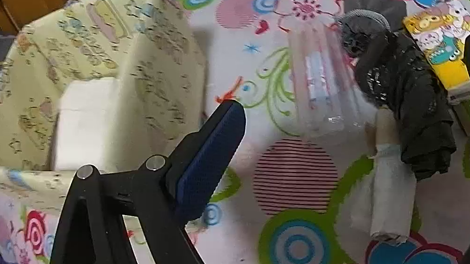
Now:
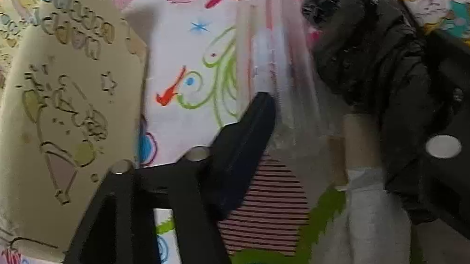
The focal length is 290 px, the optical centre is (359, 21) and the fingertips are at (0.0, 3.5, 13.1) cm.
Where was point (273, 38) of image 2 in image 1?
[323, 59]
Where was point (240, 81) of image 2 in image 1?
[299, 89]
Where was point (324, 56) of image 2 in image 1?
[362, 72]
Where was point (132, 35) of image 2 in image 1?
[198, 50]
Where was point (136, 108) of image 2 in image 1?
[200, 105]
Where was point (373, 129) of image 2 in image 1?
[394, 118]
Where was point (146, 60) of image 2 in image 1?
[206, 70]
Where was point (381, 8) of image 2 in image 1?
[400, 39]
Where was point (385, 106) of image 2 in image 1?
[401, 103]
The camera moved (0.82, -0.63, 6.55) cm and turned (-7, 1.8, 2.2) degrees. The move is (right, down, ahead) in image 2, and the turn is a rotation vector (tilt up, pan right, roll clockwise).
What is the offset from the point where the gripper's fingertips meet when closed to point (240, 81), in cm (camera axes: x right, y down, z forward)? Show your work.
Match in image 1: (299, 89)
Lens distortion: too large to triangulate
Estimated depth ~ 14.1 cm
Right of the camera ~ -6.2 cm
Down from the camera ~ 3.2 cm
Offset = (right, down, depth) - fingertips = (-6.2, 3.2, 14.1) - (0.0, 3.5, 13.1) = (-6.2, -0.3, 1.0) cm
Is that point where the fingertips would close? no
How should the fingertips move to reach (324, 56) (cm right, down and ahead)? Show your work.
Match in image 1: (362, 72)
Lens distortion: too large to triangulate
Estimated depth ~ 12.7 cm
Right of the camera = (x - centre x) * depth / focal length = (324 - 359) * 12.7 / 290 = -1.5 cm
Down from the camera = (y - centre y) * depth / focal length = (56 - 21) * 12.7 / 290 = 1.5 cm
Offset = (right, down, depth) - fingertips = (-1.5, 1.5, 12.7) - (0.0, 3.5, 13.1) = (-1.5, -2.0, -0.4) cm
Is that point where the fingertips would close? no
